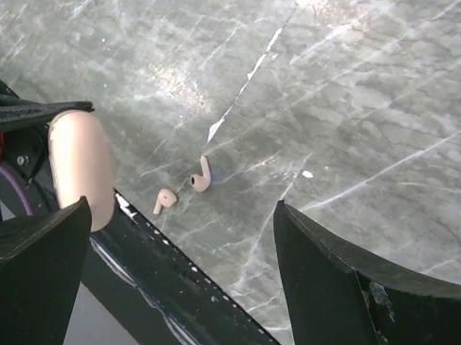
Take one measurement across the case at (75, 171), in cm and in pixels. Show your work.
True size ≈ 2.4 cm
Opposite edges: (53, 174), (111, 168)
Size in the image = √((111 - 53)² + (174 - 168)²) = 58 px
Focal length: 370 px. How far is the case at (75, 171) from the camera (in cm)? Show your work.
Depth = focal length · true size / size in the image = 370 · 2.4 / 58 = 15.3 cm
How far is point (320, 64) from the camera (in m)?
0.28
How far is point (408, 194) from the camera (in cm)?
26.4
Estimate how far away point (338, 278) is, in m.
0.08
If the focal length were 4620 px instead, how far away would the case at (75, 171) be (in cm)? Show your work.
Depth = focal length · true size / size in the image = 4620 · 2.4 / 58 = 191.2 cm
